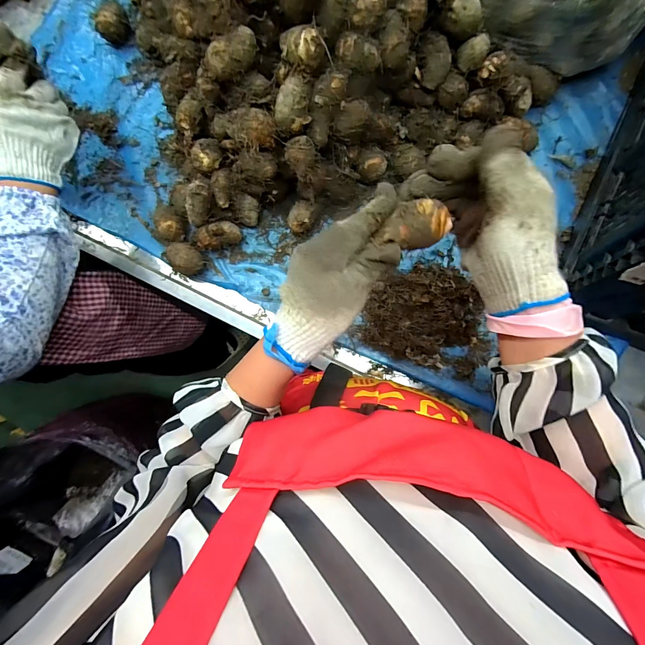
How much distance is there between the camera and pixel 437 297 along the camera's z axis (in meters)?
0.470

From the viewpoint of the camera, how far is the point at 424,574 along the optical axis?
160 mm

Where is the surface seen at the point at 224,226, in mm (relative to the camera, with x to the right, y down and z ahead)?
(-146, -142, 488)

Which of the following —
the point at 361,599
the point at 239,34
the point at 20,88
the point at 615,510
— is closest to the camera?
the point at 361,599

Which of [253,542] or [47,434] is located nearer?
[253,542]

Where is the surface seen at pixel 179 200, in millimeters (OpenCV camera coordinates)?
(-218, -186, 502)

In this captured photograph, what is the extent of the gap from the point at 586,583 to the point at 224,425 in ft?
0.825

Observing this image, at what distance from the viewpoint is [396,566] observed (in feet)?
0.539

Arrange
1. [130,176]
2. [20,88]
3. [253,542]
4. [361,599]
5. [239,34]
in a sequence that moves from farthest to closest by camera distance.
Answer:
1. [130,176]
2. [20,88]
3. [239,34]
4. [253,542]
5. [361,599]

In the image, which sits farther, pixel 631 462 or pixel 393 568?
pixel 631 462

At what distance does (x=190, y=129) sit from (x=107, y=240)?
22.5 centimetres

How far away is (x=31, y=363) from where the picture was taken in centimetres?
40.0

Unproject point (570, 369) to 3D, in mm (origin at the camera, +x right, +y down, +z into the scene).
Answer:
(193, 36, 257)

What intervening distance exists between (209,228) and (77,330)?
26.3cm

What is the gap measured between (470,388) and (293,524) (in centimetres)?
36.1

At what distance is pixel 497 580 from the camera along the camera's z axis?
0.155 meters

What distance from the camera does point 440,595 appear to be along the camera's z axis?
6.02 inches

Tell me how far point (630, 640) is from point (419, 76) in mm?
545

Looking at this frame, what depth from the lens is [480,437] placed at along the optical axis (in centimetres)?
23.8

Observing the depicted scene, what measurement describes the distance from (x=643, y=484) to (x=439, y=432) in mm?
151

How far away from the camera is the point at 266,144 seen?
401 mm

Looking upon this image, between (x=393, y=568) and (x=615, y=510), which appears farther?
(x=615, y=510)

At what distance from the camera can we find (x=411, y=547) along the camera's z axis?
0.562 feet
